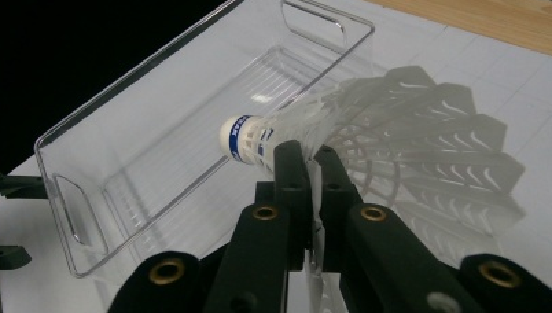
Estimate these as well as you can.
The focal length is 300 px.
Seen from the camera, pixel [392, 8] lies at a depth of 349 millimetres.
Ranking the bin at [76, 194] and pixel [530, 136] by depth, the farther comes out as the bin at [76, 194].
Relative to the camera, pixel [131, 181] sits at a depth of 307 millimetres.
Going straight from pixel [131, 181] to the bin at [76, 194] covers 69 millimetres.
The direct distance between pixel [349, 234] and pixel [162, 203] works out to 244 millimetres.
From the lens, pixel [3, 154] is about 431 millimetres away.
